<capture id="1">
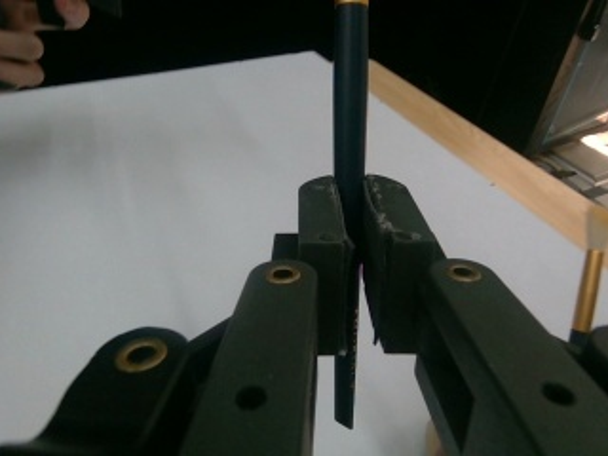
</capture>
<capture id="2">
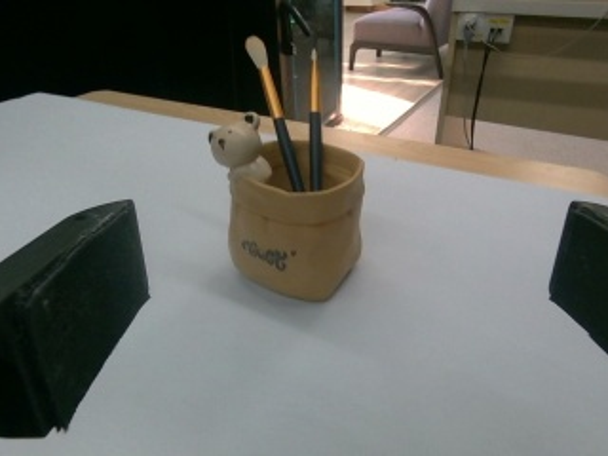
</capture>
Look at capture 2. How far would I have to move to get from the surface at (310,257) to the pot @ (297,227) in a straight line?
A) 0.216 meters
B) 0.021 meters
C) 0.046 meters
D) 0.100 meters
B

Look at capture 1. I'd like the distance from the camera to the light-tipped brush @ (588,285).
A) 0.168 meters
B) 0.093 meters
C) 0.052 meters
A

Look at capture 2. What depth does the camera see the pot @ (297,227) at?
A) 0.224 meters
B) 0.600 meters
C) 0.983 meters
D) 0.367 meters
A

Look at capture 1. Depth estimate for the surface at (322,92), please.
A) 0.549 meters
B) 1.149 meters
A

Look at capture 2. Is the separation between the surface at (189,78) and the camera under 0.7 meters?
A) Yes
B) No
B

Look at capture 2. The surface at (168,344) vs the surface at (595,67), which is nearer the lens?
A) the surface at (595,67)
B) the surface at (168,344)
B

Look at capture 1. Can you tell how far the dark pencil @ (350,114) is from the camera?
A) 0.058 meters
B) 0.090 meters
B

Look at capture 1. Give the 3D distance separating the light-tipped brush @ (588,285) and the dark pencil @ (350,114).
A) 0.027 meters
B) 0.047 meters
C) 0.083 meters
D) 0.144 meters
D

